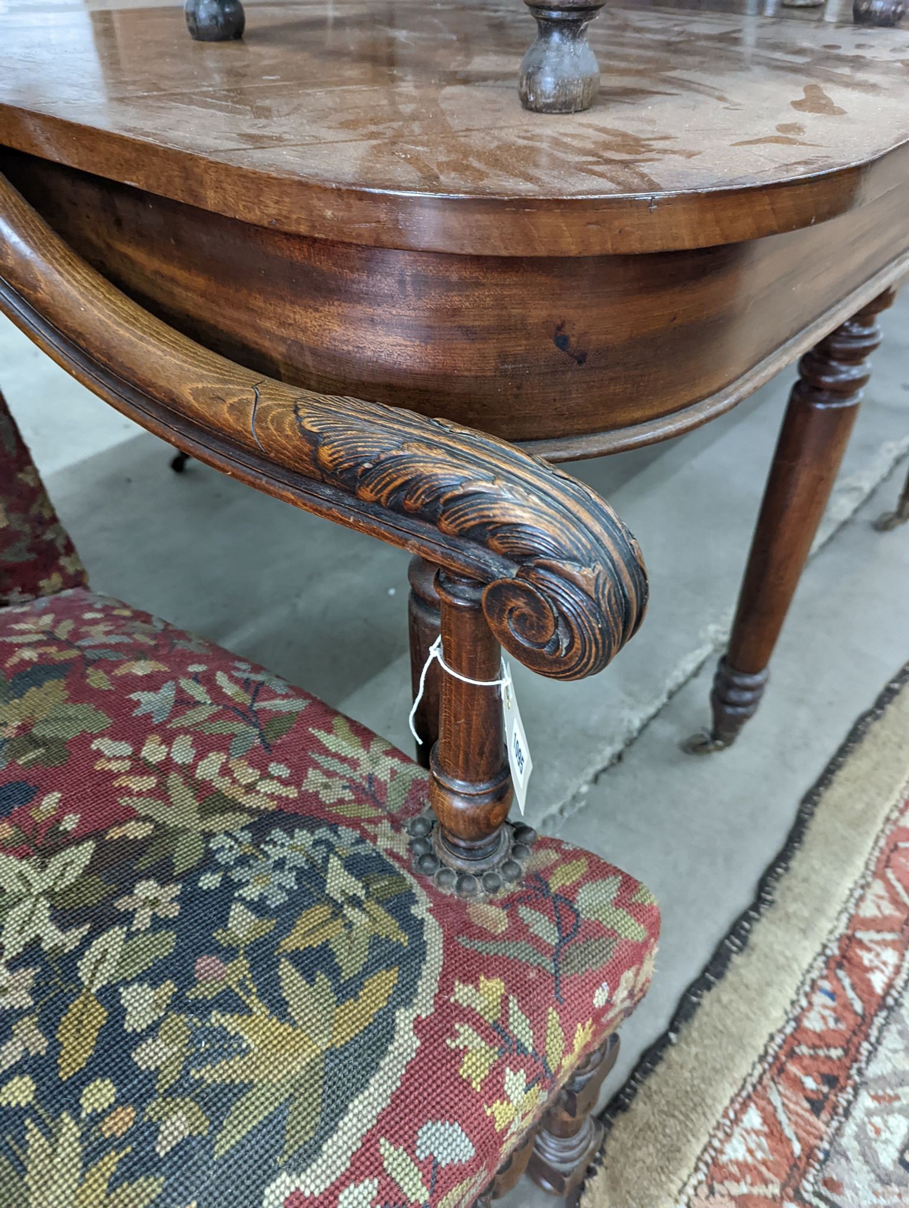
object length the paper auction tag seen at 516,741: 0.090 meters
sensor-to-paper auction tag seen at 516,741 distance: 0.717 meters
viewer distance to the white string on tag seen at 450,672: 0.652 meters
